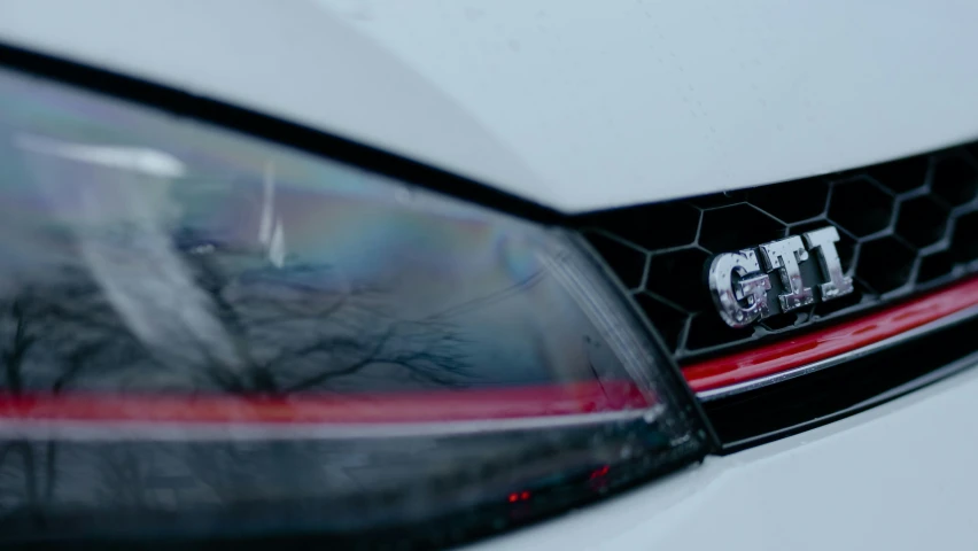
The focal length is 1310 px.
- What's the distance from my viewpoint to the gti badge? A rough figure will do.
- Approximately 709 millimeters.
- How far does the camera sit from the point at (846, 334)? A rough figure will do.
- Maybe 757 millimeters.
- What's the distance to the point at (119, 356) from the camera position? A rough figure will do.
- I'd estimate 567 millimeters.
